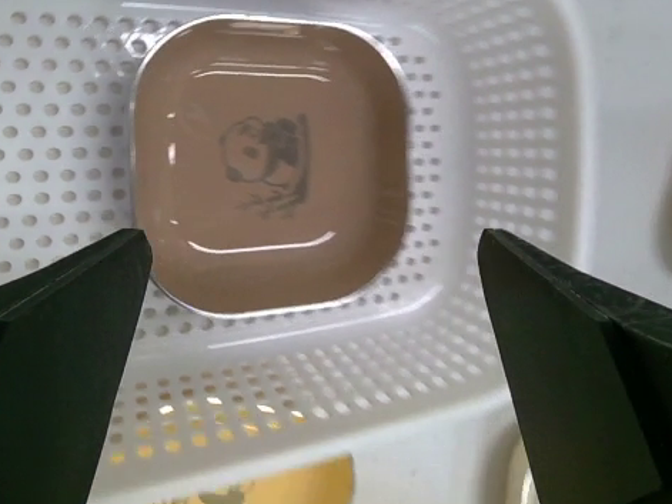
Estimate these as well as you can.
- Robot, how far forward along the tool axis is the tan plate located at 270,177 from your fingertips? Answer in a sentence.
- The gripper's remaining advance to be level with the tan plate located at 270,177 is 4.2 inches.
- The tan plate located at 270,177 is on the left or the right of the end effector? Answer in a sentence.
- For alignment with the tan plate located at 270,177, the direction of travel is left.
